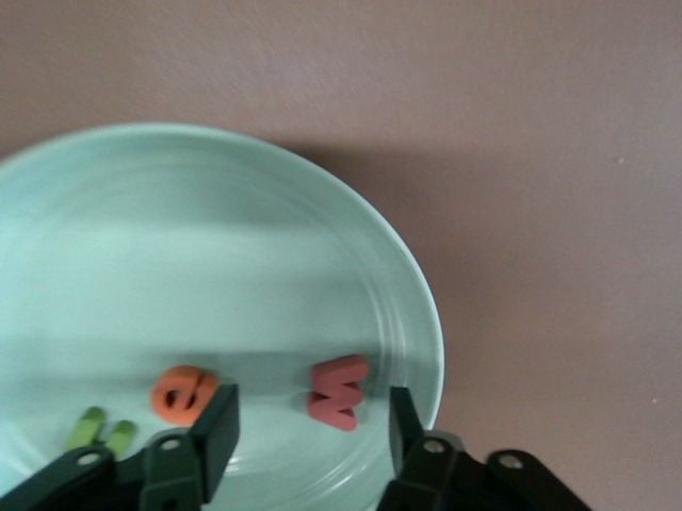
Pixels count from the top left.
Estimate the distance between the camera and the spot at pixel (62, 315). No need to be exact. Answer: 167 mm
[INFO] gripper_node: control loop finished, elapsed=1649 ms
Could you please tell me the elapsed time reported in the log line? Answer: 1649 ms
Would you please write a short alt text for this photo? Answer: A robot gripper reaches over a pale green plate holding a few small colourful letter-shaped pieces on a brown surface.
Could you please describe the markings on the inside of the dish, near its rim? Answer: Faint curved rings
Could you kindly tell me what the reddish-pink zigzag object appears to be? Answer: It looks like a toy letter, perhaps an M or a W turned on its side.
